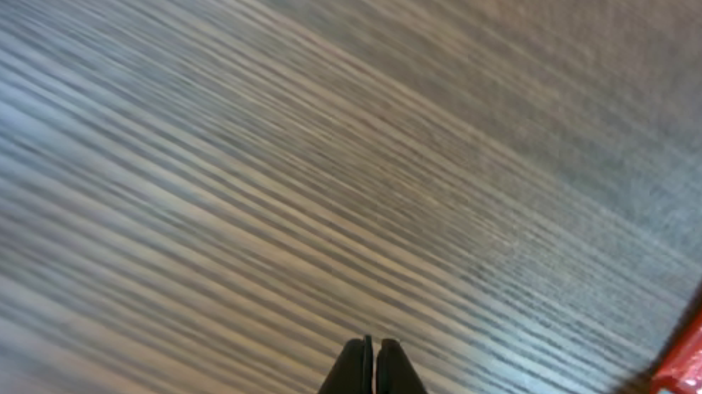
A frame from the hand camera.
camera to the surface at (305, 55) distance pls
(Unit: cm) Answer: Estimated at 13.3cm.
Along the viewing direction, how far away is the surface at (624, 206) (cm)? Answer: It's 13.6cm away.
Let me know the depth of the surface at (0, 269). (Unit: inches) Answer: 7.3in or so.
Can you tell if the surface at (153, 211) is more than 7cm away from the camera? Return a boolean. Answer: true
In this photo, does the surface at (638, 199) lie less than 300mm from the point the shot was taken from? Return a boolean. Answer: true
